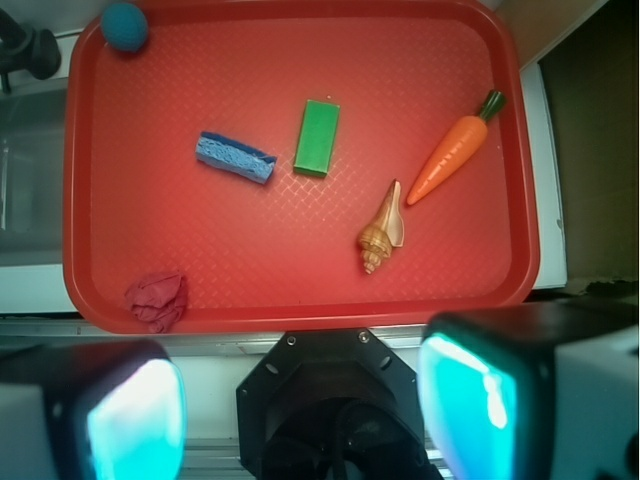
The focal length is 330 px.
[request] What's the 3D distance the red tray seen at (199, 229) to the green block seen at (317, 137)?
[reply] roughly 13.2 centimetres
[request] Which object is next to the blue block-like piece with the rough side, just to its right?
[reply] A green rectangular block is just to the right of it.
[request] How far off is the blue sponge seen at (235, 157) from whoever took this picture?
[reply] roughly 27.9 centimetres
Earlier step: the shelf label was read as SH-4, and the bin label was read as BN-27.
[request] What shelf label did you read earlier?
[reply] SH-4.
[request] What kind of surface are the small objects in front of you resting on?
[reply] A red plastic tray.
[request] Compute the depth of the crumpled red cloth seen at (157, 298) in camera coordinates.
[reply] roughly 26.5 centimetres
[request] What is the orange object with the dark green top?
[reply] It looks like a carrot, possibly a toy one.
